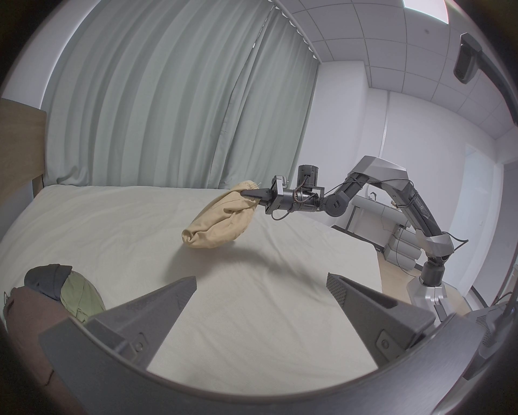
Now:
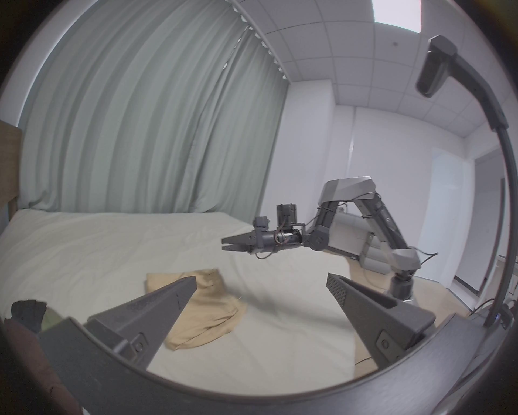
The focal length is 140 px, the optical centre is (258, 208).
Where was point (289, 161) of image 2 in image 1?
[320, 143]
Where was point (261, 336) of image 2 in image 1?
[297, 306]
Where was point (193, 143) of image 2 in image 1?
[225, 120]
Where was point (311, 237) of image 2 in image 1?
moved
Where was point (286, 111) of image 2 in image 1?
[318, 91]
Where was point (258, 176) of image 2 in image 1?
[288, 157]
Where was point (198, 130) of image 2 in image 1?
[230, 108]
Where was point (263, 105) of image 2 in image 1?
[294, 85]
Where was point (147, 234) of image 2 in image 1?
[180, 205]
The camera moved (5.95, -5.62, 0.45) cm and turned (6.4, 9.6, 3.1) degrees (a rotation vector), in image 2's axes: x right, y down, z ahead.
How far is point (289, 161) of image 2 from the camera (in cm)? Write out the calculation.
Same point in image 1: (320, 143)
Lens distortion: too large to triangulate
Depth by eye ≈ 217.4 cm
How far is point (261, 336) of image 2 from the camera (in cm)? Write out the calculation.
Same point in image 1: (297, 306)
Lens distortion: too large to triangulate
Depth by eye ≈ 29.7 cm
